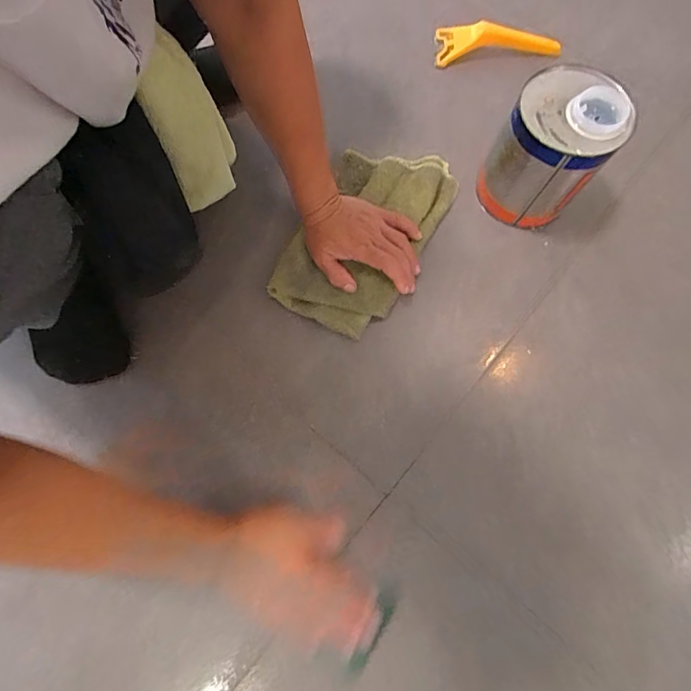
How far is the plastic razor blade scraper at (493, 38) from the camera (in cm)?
55.1
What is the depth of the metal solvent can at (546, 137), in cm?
45.2
